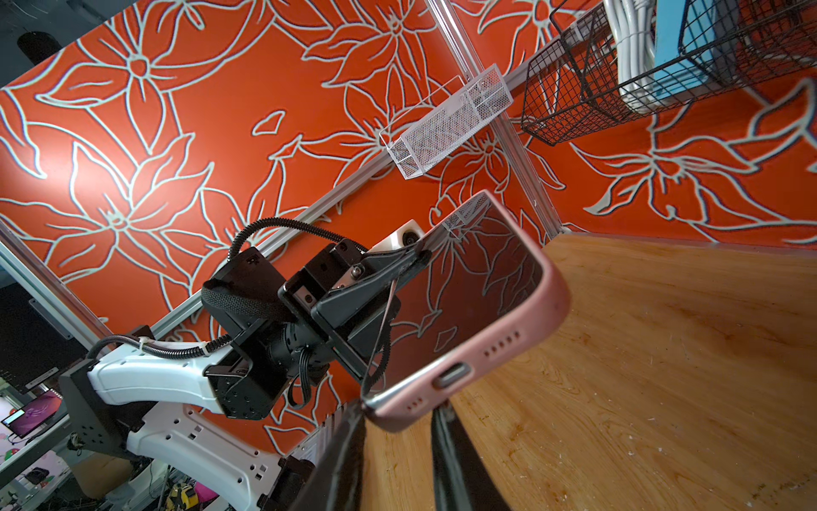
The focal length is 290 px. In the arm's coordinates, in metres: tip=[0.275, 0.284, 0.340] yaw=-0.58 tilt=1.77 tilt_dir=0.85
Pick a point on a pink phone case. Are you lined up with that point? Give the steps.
Pink phone case: at (534, 320)
Spot straight below the gripper: (396, 410)
Gap right in the picture ≈ 0.050 m
Gap up in the picture ≈ -0.016 m (as if seen from straight overhead; perspective puts the point's pixel above the landing spot)
Picture right, in the arm's axes = (cos(yaw), sin(yaw)) = (cos(-0.58), sin(-0.58)) = (0.836, -0.548)
Picture up, in the arm's axes = (-sin(yaw), cos(yaw)) = (0.548, 0.836)
Move = gap right * picture right + gap up * picture up = 0.050 * (0.836, -0.548) + (-0.016) * (0.548, 0.836) = (0.033, -0.041) m
Target = tip + move = (0.275, 0.284) + (0.033, -0.041) = (0.308, 0.243) m
Distance to move = sqrt(0.033^2 + (-0.041)^2) = 0.053 m
Lined up (within 0.02 m)? 0.053 >= 0.02, so no
